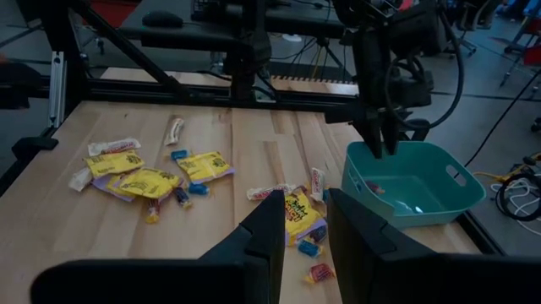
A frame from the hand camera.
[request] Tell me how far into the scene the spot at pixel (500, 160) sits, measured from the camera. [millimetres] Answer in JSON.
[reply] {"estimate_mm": 2211}
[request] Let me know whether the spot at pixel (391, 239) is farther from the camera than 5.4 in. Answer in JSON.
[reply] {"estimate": false}
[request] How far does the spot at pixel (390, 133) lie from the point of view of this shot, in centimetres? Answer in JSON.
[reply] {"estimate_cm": 46.4}
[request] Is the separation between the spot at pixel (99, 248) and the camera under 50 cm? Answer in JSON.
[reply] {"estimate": true}
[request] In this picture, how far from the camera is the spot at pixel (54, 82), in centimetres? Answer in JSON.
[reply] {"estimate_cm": 53.4}
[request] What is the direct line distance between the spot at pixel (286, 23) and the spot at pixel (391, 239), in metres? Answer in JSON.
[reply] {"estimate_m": 0.962}
